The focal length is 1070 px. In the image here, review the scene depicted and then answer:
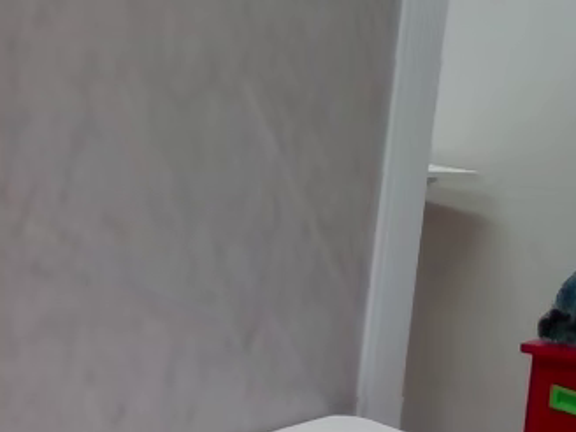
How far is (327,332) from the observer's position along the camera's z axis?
841 mm

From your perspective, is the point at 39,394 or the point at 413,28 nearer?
the point at 39,394

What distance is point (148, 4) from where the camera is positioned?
636 mm

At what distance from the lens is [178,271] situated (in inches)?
27.70

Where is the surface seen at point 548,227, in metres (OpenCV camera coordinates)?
(0.515, 0.023, 2.104)

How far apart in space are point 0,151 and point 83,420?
187 millimetres

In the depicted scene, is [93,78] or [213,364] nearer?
[93,78]

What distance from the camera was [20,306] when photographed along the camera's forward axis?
0.623 meters

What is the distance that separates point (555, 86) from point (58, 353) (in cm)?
160.4

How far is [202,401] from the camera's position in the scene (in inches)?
29.74

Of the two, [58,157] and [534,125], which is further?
[534,125]

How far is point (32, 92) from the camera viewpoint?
23.39 inches

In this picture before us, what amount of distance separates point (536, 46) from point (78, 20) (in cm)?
163.0

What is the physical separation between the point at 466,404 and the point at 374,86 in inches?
61.93

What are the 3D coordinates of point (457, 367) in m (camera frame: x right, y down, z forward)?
(0.358, 0.320, 2.274)

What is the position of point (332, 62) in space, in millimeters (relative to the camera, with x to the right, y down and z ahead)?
(32, -110, 760)

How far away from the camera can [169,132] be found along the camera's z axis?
66.9 centimetres

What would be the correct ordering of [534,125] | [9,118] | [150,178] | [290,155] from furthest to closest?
[534,125] > [290,155] > [150,178] > [9,118]

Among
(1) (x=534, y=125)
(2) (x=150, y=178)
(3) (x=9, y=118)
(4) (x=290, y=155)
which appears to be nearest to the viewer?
(3) (x=9, y=118)

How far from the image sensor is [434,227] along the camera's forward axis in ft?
7.522

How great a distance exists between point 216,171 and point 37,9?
6.77 inches

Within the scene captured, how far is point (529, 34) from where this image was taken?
2105 mm

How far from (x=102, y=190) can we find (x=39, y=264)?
56mm
